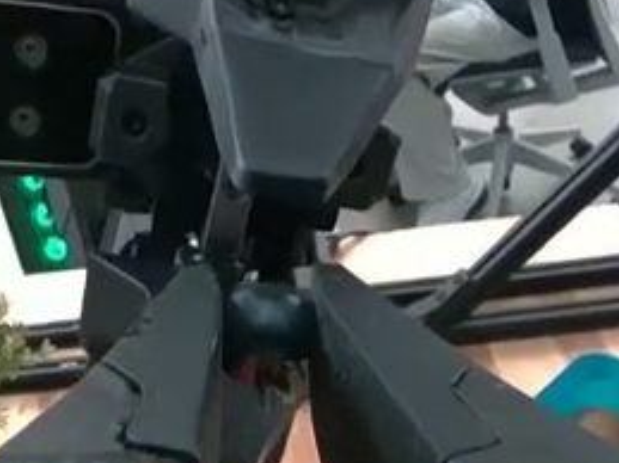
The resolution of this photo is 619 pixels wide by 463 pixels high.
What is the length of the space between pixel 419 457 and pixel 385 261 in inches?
28.23

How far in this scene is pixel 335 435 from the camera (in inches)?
3.62

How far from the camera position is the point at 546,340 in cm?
67.5

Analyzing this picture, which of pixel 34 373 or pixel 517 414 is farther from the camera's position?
pixel 34 373

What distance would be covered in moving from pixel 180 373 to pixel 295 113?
3.36 inches

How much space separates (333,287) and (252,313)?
1.2cm

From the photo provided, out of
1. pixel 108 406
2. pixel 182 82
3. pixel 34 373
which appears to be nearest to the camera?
pixel 108 406

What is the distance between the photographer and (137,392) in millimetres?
68

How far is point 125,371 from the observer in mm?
73

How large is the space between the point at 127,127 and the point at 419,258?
2.035ft

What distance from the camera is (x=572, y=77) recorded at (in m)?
1.714

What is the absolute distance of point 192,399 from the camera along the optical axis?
0.222 ft

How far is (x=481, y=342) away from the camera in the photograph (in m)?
0.679

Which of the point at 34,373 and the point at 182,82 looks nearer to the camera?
the point at 182,82

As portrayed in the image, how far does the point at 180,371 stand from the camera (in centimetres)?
7.3

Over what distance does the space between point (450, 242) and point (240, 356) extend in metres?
0.710

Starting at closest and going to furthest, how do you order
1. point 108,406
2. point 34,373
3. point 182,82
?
point 108,406 → point 182,82 → point 34,373

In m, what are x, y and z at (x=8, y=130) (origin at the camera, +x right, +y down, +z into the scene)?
(-0.076, -0.025, 0.185)

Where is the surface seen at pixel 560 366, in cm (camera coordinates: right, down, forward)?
(19.3, 10.5, 64.9)

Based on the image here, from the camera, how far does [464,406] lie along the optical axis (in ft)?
0.230

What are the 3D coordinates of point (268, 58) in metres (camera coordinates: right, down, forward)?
(-0.009, -0.035, 0.156)

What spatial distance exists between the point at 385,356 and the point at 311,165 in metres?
0.068
